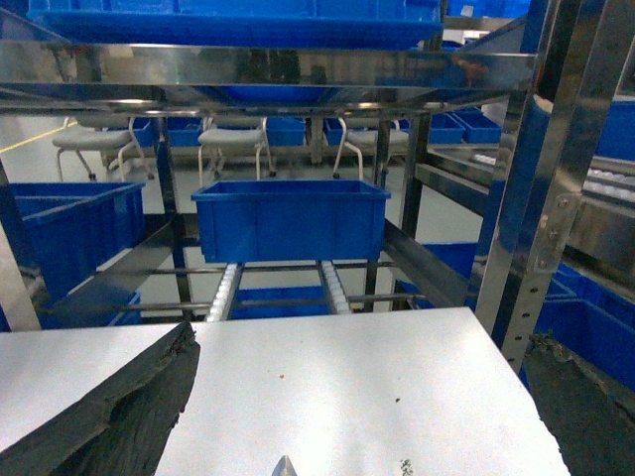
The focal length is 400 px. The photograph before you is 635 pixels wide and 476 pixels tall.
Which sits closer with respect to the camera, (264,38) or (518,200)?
(264,38)

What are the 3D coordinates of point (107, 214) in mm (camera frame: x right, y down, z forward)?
(-532, -78, 962)

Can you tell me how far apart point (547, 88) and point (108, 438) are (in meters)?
0.53

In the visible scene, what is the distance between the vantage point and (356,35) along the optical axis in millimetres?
429

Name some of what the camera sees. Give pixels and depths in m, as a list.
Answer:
- table (347, 367): 0.478 m

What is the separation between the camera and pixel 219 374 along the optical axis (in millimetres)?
466

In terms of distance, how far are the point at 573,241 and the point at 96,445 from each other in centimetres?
65.2

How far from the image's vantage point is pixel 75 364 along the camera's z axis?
1.566ft

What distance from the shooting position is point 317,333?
1.742 ft

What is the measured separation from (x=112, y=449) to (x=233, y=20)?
0.41 meters

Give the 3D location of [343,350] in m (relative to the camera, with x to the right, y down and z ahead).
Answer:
(0.022, 0.132, 0.504)

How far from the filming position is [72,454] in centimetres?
6.1

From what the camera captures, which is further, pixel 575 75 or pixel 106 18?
pixel 575 75

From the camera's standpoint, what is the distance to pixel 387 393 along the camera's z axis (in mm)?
444

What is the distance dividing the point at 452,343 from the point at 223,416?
11.66 inches

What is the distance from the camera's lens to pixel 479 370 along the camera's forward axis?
18.76 inches

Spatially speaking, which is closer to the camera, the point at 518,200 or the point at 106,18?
the point at 106,18

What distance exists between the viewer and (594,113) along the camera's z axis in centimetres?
49.9
